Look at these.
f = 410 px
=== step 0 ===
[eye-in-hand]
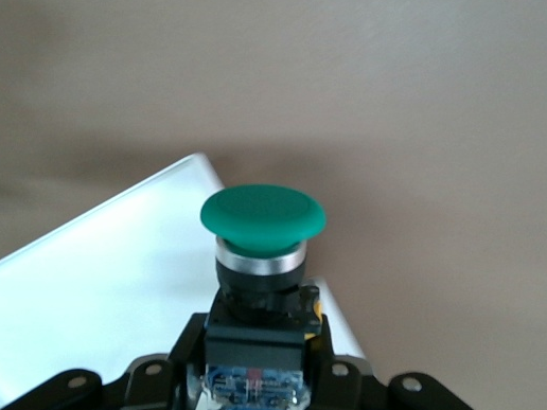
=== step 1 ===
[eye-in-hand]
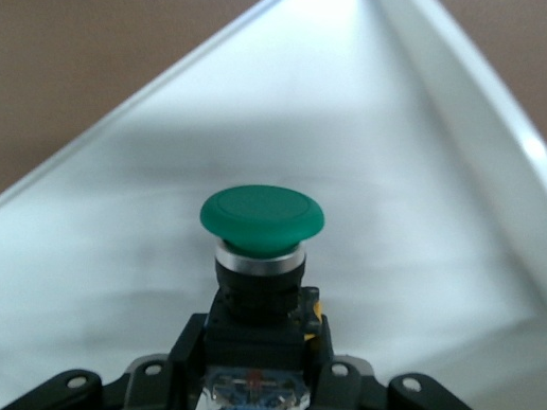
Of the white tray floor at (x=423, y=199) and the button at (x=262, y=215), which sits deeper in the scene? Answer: The white tray floor
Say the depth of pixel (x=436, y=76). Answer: 21.9 centimeters
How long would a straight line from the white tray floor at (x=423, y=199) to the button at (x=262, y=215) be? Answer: 14.2 centimeters
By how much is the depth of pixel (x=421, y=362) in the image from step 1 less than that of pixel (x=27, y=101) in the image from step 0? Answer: 9.4 centimeters
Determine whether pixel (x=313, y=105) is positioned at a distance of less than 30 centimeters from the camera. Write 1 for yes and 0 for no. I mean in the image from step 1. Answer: 1
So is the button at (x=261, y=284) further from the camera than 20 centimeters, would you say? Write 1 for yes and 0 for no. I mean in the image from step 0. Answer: 0
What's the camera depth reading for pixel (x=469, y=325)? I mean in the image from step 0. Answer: 38.6 centimeters
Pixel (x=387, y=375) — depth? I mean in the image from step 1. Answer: 27.3 centimeters
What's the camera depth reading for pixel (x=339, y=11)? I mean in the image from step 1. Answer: 21.2 centimeters
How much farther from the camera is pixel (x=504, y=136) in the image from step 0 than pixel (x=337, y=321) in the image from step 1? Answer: 6.8 centimeters
